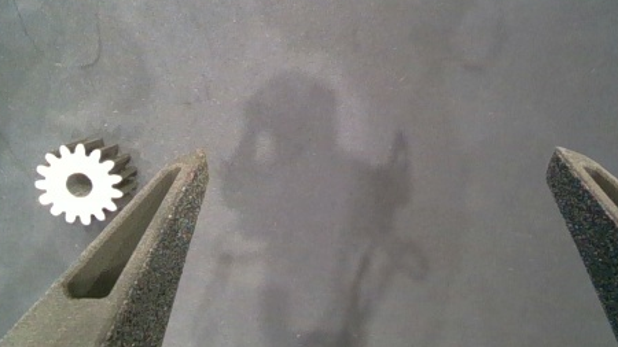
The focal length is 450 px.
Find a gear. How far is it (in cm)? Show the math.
Pixel: (88, 174)
Edge pixels: (55, 215), (111, 145)
Span in the image = sqrt((111 - 55)**2 + (215 - 145)**2) = 90 px
True span ~ 5.4 cm
Distance from the camera = focal length * true span / span in the image = 450 * 5.4 / 90 = 27.0 cm
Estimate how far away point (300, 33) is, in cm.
29.5
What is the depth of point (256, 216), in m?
0.319
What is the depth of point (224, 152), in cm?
30.7
